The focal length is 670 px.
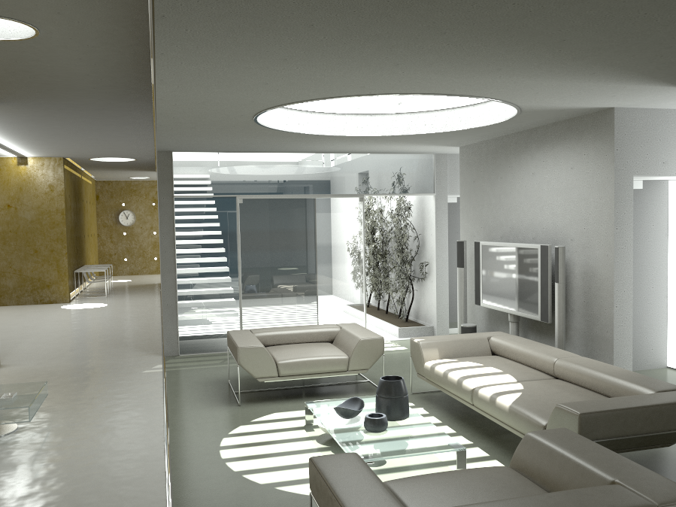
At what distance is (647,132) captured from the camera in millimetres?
5979

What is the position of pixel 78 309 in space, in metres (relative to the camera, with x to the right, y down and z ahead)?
(-5.44, 1.17, 14.01)

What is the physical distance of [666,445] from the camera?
4.34 metres

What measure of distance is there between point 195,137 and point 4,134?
556cm

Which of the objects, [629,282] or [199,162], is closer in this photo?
[629,282]

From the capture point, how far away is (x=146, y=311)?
13.5 m

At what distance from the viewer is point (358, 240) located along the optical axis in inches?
371

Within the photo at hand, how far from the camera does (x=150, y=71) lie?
6.79 m

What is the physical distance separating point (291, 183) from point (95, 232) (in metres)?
15.1

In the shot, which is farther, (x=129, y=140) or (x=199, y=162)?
(x=129, y=140)

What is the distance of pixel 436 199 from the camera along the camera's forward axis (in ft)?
32.0

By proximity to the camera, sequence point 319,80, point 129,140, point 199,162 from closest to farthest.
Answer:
point 319,80 < point 199,162 < point 129,140

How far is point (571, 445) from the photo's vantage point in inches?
133

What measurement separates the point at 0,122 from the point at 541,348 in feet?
27.5

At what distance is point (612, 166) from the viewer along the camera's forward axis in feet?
19.4

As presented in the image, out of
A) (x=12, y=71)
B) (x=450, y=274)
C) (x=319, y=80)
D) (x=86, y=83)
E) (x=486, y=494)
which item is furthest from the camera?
(x=450, y=274)

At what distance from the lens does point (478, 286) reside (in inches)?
315

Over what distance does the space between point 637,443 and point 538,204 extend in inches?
134

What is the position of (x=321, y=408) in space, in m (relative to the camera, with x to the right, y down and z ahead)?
(-0.14, 1.28, 5.50)

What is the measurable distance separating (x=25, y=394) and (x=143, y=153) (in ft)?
31.7

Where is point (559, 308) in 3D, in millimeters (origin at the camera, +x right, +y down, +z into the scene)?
(2071, 516, 6205)

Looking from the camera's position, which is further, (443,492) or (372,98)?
(372,98)

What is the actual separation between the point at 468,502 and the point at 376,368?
4.75 m
